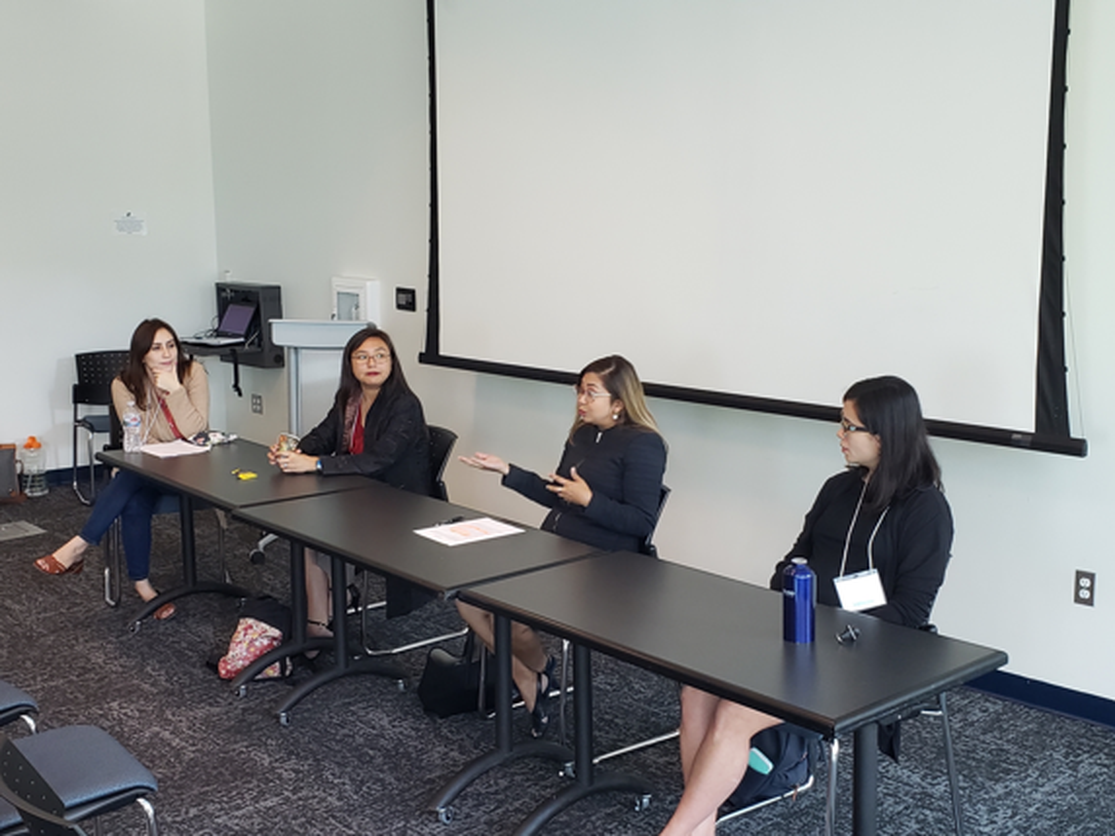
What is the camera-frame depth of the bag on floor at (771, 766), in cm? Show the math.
Edges: (787, 723), (754, 803)
True span parallel to the image plane ≈ 21.7 cm
Apparent span = √((787 - 754)² + (803 - 723)²) = 87 px
Focal length ≈ 1120 px
Depth = focal length · true span / apparent span = 1120 · 21.7 / 87 = 279.4 cm
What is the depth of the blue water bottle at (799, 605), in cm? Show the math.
Edges: (799, 557), (799, 643)
True span parallel to the image plane ≈ 17.3 cm
Apparent span = 643 - 557 = 86 px
Depth = focal length · true span / apparent span = 1120 · 17.3 / 86 = 225.3 cm
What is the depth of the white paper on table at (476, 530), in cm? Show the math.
Edges: (414, 531), (524, 530)
True span parallel to the image plane ≈ 31.1 cm
Apparent span = √((524 - 414)² + (531 - 530)²) = 110 px
Depth = focal length · true span / apparent span = 1120 · 31.1 / 110 = 316.7 cm
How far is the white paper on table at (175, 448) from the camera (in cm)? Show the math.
Edges: (146, 453), (207, 445)
True span parallel to the image plane ≈ 24.5 cm
Apparent span = √((207 - 146)² + (453 - 445)²) = 62 px
Depth = focal length · true span / apparent span = 1120 · 24.5 / 62 = 442.6 cm
